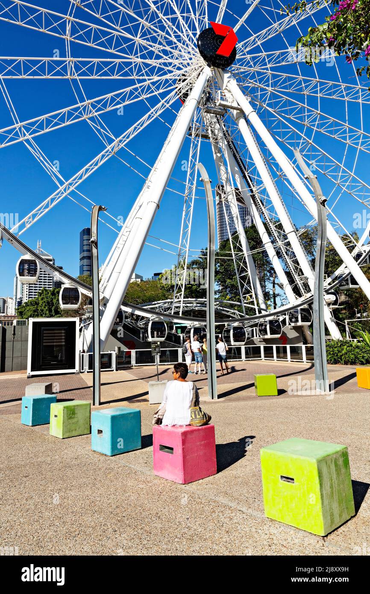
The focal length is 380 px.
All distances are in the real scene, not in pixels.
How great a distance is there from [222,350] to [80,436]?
10.4m

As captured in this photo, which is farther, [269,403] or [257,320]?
[257,320]

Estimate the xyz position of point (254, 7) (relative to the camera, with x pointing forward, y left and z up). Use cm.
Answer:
(2189, -394, 1656)

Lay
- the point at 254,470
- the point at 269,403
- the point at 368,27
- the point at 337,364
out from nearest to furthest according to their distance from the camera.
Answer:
the point at 254,470 < the point at 368,27 < the point at 269,403 < the point at 337,364

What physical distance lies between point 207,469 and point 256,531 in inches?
68.8

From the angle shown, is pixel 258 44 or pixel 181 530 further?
pixel 258 44

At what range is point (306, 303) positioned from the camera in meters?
25.4

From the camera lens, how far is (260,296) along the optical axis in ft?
104

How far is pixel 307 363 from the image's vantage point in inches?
896

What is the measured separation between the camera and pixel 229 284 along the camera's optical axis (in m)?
52.4

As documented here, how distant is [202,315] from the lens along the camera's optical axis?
35.5 m

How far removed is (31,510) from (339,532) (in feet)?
10.9

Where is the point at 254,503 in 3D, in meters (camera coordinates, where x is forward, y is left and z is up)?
(4.40, -0.80, -2.37)

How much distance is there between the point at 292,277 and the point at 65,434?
106 feet

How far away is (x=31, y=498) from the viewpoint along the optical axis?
4.77 metres

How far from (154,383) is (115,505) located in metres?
7.29

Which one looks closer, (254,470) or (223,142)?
(254,470)

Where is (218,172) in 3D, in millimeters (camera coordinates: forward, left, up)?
(31000, -2713, 10111)

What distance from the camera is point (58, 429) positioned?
7945mm

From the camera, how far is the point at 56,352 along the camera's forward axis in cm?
2048

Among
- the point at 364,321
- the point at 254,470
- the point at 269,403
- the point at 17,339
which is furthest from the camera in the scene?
the point at 364,321

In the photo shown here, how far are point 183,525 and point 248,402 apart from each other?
7928mm

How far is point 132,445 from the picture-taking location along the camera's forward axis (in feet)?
22.5
